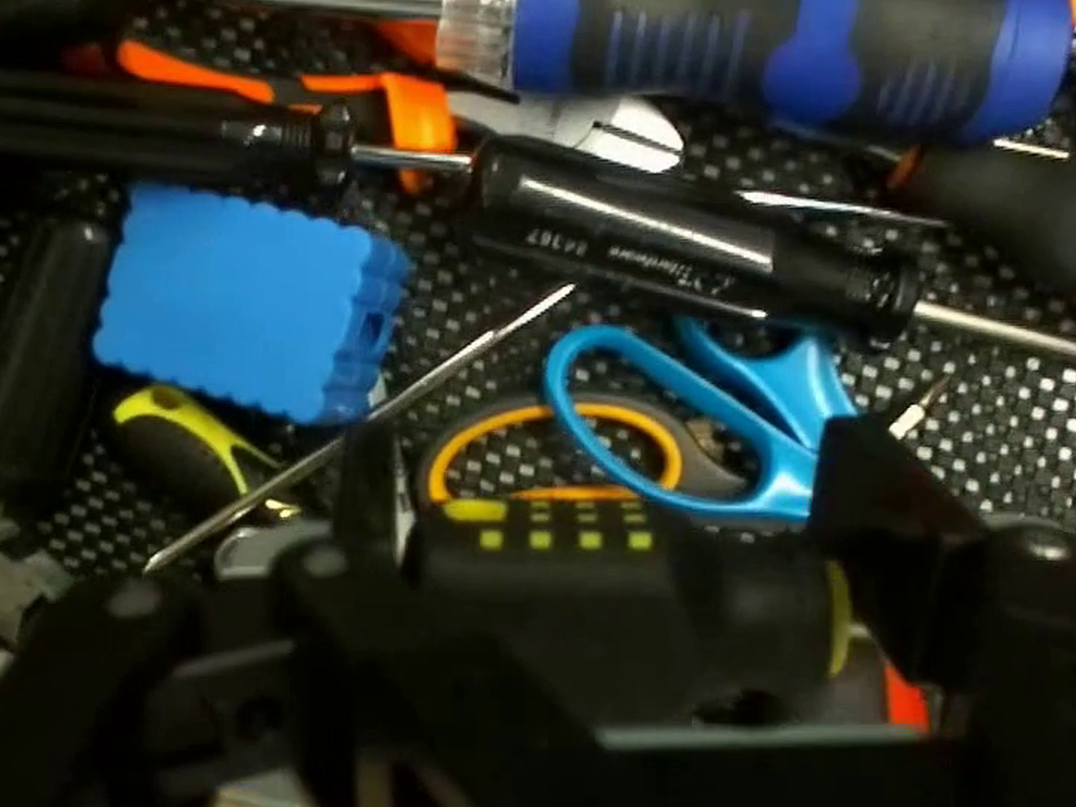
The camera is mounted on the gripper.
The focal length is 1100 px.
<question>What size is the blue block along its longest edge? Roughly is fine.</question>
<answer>7 cm</answer>
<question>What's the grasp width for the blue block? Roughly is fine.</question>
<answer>5 cm</answer>
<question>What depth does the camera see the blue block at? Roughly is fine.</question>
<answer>28 cm</answer>
